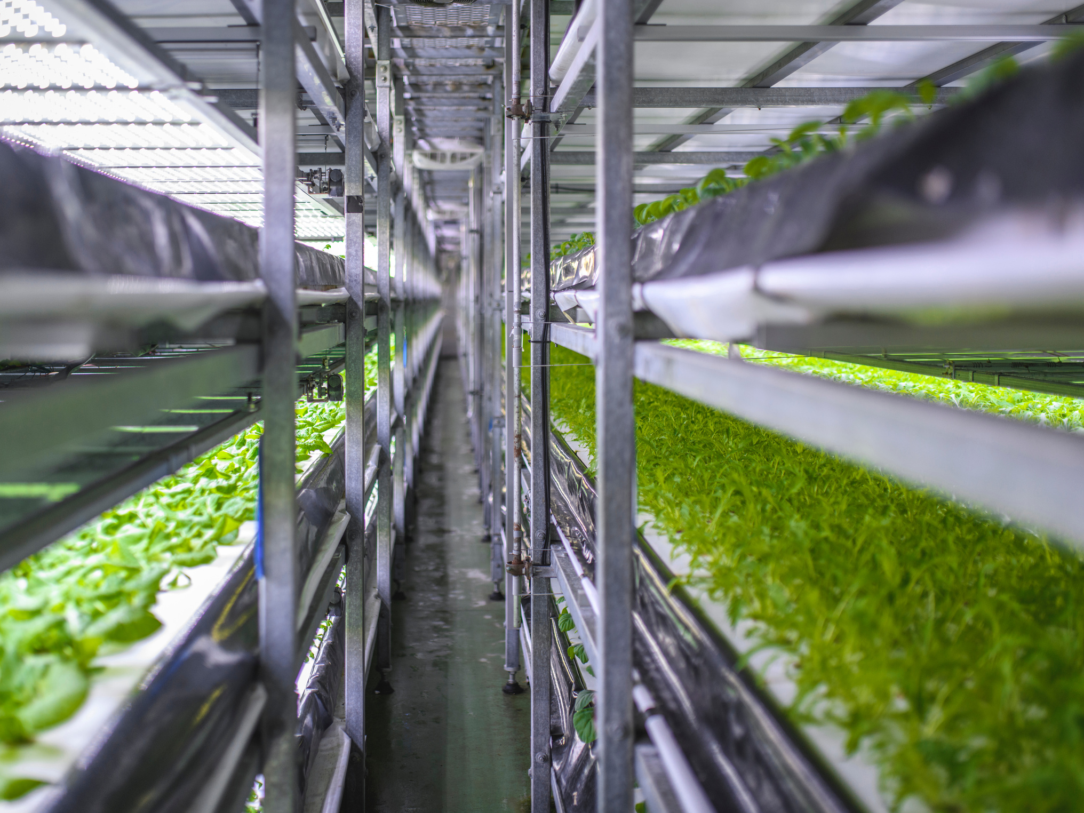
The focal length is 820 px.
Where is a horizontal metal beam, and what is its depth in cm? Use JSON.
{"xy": [750, 96], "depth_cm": 202.1}
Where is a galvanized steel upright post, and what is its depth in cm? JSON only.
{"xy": [510, 332], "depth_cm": 258.2}
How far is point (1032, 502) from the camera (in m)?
0.73
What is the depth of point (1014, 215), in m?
0.72
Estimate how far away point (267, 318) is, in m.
1.27
